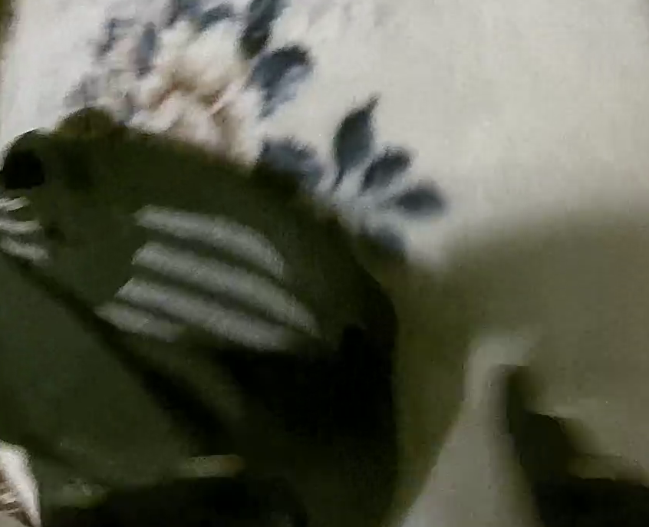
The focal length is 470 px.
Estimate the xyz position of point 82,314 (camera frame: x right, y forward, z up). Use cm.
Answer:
(-10.6, 19.2, -2.2)

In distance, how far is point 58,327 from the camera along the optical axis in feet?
0.687

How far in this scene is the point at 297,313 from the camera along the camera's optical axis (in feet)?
0.400

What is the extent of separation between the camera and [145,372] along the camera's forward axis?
6.55 inches

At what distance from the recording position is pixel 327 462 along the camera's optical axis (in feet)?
0.383

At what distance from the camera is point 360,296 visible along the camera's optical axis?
0.112 meters

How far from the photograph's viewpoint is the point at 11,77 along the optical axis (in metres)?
0.267

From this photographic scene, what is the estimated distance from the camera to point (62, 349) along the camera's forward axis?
210 mm

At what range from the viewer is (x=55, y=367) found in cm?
21.8

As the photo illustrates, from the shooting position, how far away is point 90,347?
192 millimetres
